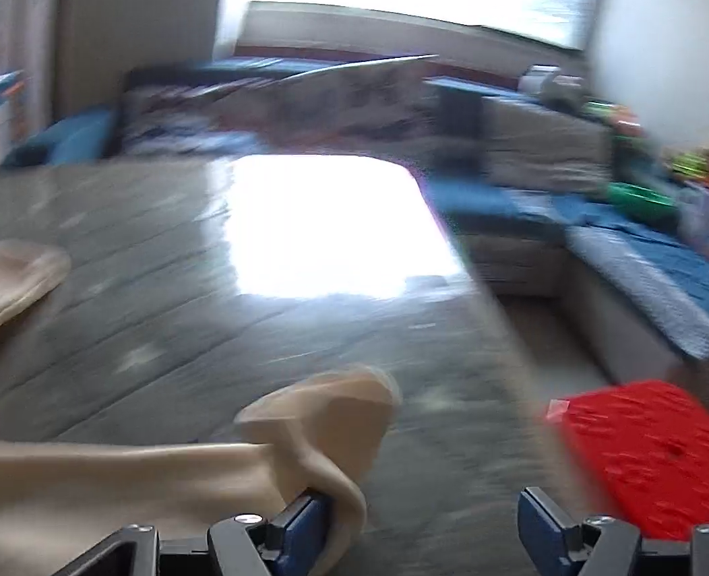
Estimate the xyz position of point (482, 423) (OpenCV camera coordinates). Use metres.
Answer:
(0.063, 0.066, 0.235)

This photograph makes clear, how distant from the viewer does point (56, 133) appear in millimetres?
1429

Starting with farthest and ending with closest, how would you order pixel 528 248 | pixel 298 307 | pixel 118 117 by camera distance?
pixel 118 117 > pixel 528 248 > pixel 298 307

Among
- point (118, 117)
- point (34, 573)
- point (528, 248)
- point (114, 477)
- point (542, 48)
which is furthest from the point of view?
point (542, 48)

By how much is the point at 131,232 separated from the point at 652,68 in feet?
8.796

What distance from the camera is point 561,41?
2723 mm

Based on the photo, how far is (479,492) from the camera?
196 mm

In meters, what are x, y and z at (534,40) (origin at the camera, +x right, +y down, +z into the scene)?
(1.025, -1.575, 2.674)

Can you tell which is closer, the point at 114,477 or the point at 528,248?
the point at 114,477

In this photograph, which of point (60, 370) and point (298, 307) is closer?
point (60, 370)

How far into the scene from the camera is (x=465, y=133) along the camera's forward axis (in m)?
2.108

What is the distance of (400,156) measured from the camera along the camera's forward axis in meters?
1.971

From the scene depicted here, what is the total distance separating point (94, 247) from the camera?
0.382 meters

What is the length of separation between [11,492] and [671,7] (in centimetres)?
292.7

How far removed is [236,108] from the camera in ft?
6.170

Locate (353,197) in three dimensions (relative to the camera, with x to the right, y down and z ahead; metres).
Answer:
(-0.003, -0.096, 0.525)

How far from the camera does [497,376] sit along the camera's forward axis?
27.3cm

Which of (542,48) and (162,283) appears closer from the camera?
(162,283)

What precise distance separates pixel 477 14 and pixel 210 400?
3049 mm

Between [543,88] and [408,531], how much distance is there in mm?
2394

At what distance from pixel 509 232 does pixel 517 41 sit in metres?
1.724

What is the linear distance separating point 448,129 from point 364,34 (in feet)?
3.040

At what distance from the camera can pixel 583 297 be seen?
1.559 metres
